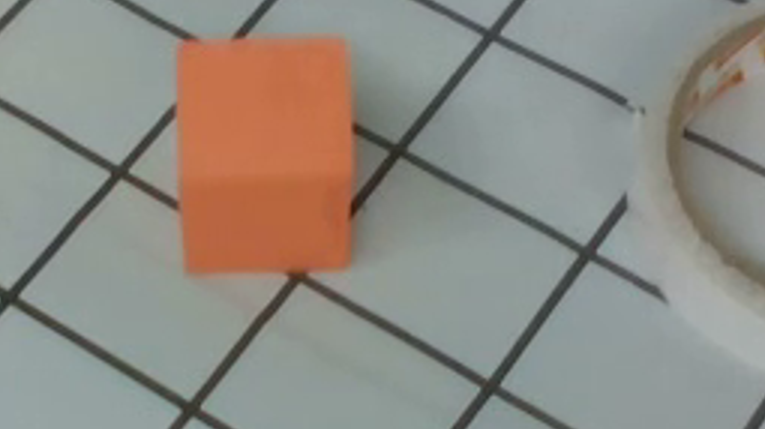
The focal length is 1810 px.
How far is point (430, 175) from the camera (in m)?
0.408
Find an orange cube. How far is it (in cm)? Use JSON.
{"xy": [262, 103], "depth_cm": 37.3}
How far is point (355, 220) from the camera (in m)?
0.403
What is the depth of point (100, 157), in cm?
41.3
